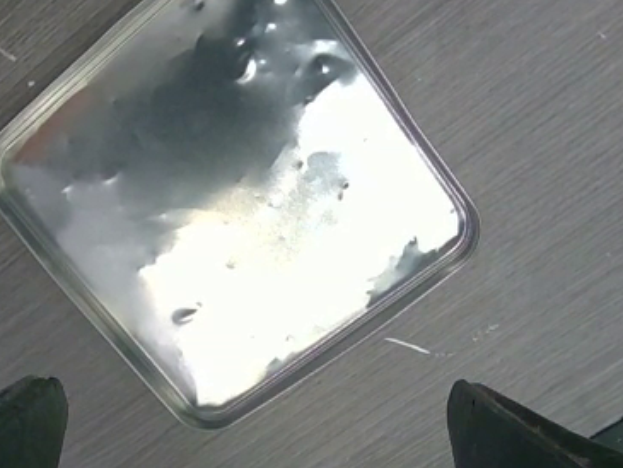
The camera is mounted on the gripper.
Q1. Estimate the left/right move needed to align the gripper with the tray at (224, 183). Report lengths in cm.
A1. left by 1.7 cm

Q2. How far is the tray at (224, 183) beyond where the jaws currently end, along the gripper axis, in cm?
A2. around 17.4 cm

